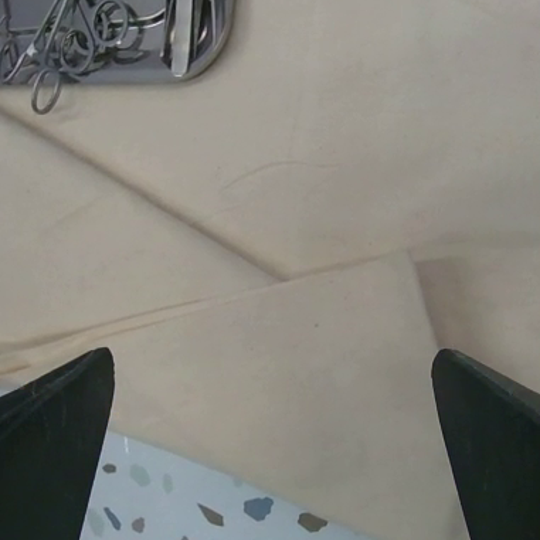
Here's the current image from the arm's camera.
Prompt: Determine if the end effector, advanced 80mm along its pointing direction, would still be short of the cloth seen at (431, 104).
A) Yes
B) No
Response: A

Prompt: Camera view: the cloth seen at (431, 104) left or right of the gripper?
A) right
B) left
Response: A

